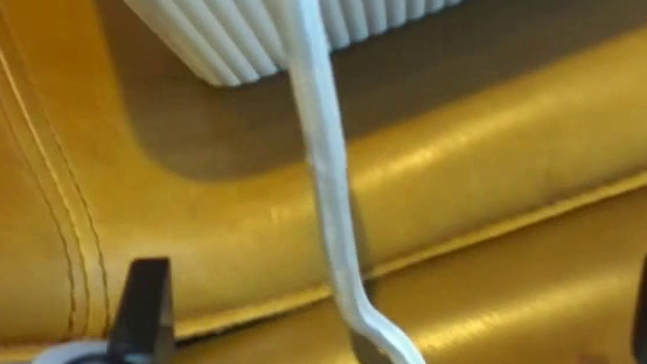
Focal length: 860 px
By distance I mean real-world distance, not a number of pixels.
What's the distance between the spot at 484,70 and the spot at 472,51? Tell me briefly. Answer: 0.7 cm
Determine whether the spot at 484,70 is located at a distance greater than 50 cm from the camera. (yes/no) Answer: no
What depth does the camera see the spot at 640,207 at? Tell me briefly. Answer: About 26.4 cm from the camera.
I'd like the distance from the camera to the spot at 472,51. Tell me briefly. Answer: 27.1 cm or so.
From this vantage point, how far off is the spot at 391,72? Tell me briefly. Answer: The camera is 27.2 cm from the spot at 391,72.
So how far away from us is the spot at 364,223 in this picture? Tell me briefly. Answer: The depth is 26.1 cm.
